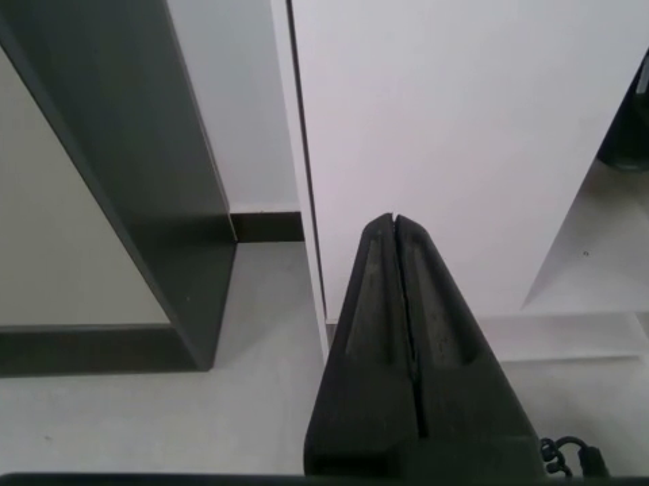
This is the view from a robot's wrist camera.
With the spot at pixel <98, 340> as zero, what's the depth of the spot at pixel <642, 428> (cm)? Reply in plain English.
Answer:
About -9.8 cm.
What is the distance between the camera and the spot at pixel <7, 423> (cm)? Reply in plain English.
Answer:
The spot at pixel <7, 423> sits about 57.0 cm away.
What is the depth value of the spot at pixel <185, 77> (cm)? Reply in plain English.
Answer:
Looks like 53.8 cm.
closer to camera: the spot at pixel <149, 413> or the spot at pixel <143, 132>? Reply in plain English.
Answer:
The spot at pixel <143, 132>, it seems.
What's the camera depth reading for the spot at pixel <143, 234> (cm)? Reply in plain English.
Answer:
It's about 42.9 cm away.
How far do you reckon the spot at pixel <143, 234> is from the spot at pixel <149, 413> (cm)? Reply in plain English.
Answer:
I get 26.3 cm.
